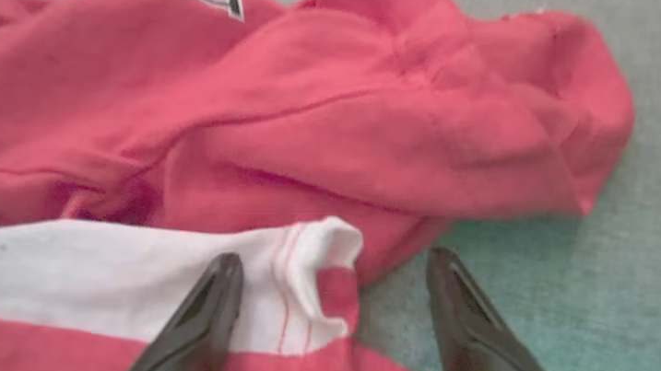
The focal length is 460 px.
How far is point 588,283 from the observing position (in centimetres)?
12.5

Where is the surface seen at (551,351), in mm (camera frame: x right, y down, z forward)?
(57, 43, 114)

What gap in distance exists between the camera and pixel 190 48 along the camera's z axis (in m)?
0.148

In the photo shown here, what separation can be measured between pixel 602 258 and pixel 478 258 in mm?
35

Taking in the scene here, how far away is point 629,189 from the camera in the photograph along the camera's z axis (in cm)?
14.2

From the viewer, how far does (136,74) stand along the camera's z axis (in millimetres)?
147

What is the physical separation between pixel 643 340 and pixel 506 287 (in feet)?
0.117

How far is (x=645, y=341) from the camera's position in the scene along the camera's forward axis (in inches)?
4.45

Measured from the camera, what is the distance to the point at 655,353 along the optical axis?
0.364 feet

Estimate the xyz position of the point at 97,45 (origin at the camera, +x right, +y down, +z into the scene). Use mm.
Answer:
(-70, -42, 140)

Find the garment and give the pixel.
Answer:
(198,110)

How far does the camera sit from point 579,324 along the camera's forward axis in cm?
11.8

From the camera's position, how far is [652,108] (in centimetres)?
16.4
